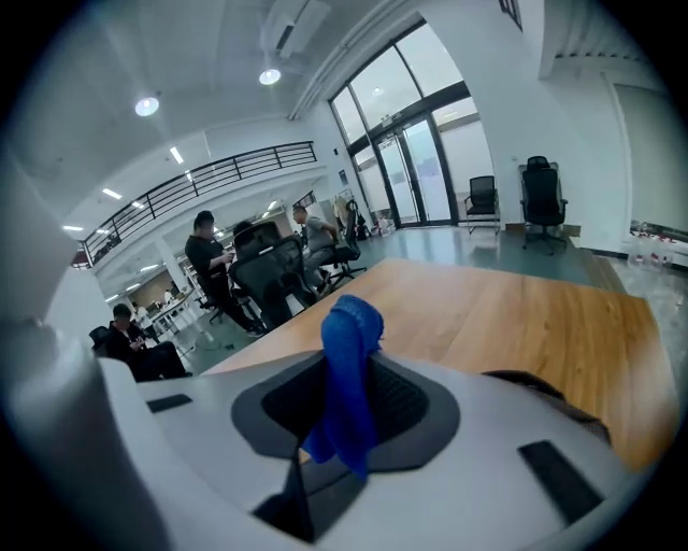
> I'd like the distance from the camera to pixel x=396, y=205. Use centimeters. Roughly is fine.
About 412 cm
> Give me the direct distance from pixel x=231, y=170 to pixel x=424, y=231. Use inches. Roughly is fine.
About 214 in
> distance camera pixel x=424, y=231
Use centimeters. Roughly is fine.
About 350 cm
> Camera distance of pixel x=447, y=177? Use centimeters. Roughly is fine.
About 275 cm
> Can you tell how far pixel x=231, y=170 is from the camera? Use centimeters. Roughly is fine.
About 366 cm
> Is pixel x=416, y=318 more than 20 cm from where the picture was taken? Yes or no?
Yes
